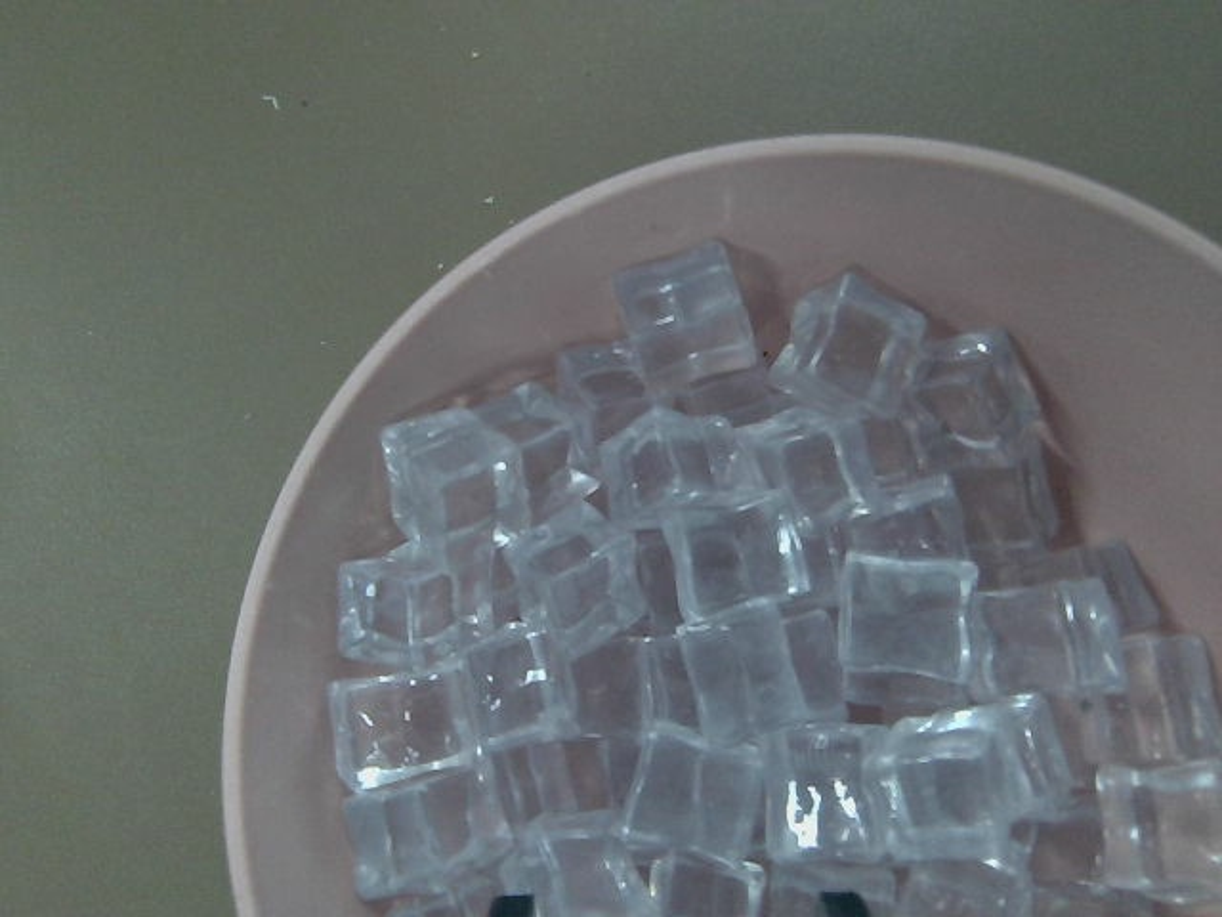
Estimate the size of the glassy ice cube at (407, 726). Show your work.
Actual size ~ 2.6 cm
Opposite edges: (334, 737), (468, 718)
Size in the image = sqrt((468 - 334)**2 + (737 - 718)**2) = 135 px
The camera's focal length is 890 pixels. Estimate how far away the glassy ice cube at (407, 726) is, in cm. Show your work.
Distance from the camera = focal length * actual size / size in the image = 890 * 2.6 / 135 = 17.1 cm
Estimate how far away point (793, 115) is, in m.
0.257
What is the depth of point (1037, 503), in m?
0.176
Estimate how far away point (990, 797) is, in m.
0.164
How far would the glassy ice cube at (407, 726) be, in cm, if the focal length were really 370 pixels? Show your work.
Distance from the camera = focal length * actual size / size in the image = 370 * 2.6 / 135 = 7.1 cm
